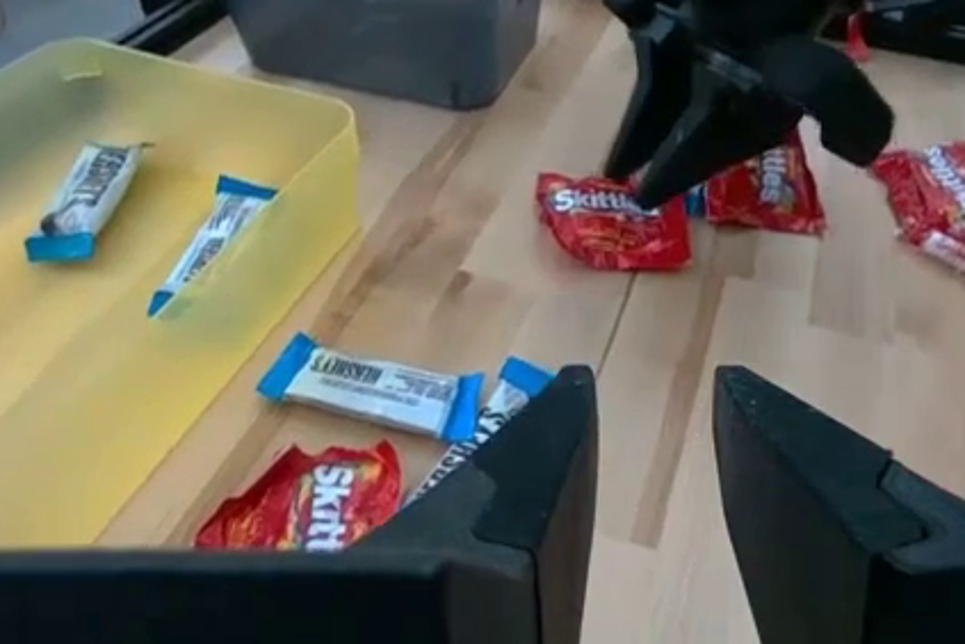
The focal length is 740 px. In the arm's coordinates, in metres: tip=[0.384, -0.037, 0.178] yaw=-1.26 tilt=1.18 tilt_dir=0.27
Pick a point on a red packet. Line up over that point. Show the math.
Red packet: at (322, 498)
Spot straight below the gripper: below the picture
Offset right in the picture ≈ -0.097 m
Offset up in the picture ≈ 0.076 m
Picture right, in the arm's axes = (cos(yaw), sin(yaw)) = (cos(-1.26), sin(-1.26)) = (0.306, -0.952)
Picture up, in the arm's axes = (-sin(yaw), cos(yaw)) = (0.952, 0.306)
Move = offset right * picture right + offset up * picture up = -0.097 * (0.306, -0.952) + 0.076 * (0.952, 0.306) = (0.043, 0.116) m
Target = tip + move = (0.384, -0.037) + (0.043, 0.116) = (0.427, 0.079) m
Distance to move = sqrt(0.043^2 + 0.116^2) = 0.124 m
Lined up to begin with (within 0.02 m)? 0.124 >= 0.02, so no
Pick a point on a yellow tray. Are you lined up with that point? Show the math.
Yellow tray: at (33, 393)
Spot straight below the gripper: below the picture
Offset right in the picture ≈ -0.233 m
Offset up in the picture ≈ 0.124 m
Picture right, in the arm's axes = (cos(yaw), sin(yaw)) = (cos(-1.26), sin(-1.26)) = (0.306, -0.952)
Picture up, in the arm's axes = (-sin(yaw), cos(yaw)) = (0.952, 0.306)
Move = offset right * picture right + offset up * picture up = -0.233 * (0.306, -0.952) + 0.124 * (0.952, 0.306) = (0.047, 0.260) m
Target = tip + move = (0.384, -0.037) + (0.047, 0.260) = (0.431, 0.223) m
Distance to move = sqrt(0.047^2 + 0.260^2) = 0.264 m
Lined up (within 0.02 m)? 0.264 >= 0.02, so no
